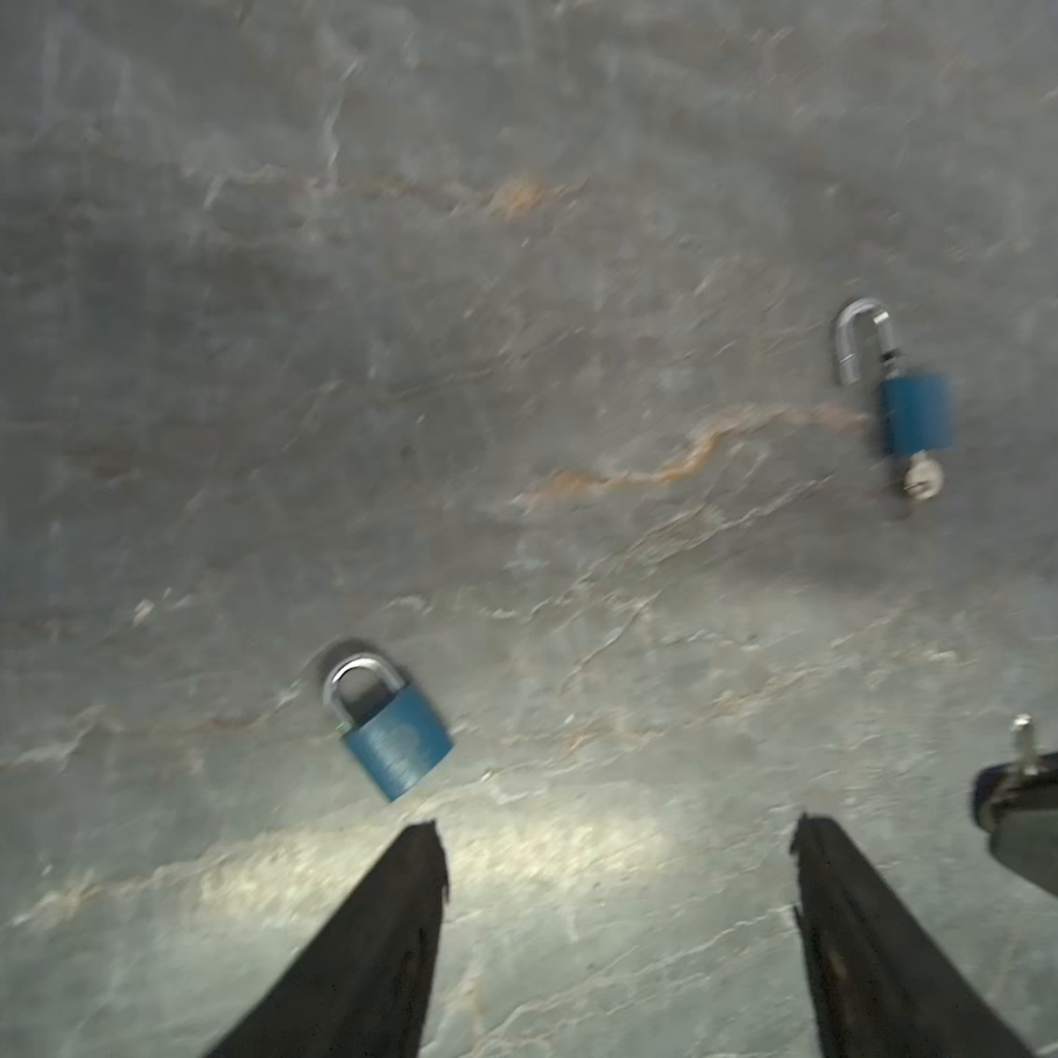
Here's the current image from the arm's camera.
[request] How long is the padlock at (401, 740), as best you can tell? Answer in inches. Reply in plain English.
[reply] Judging from the image, the padlock at (401, 740) is about 1.7in long.
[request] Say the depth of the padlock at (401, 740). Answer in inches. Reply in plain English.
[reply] The camera's distance to the padlock at (401, 740) comes out to 7.2in.
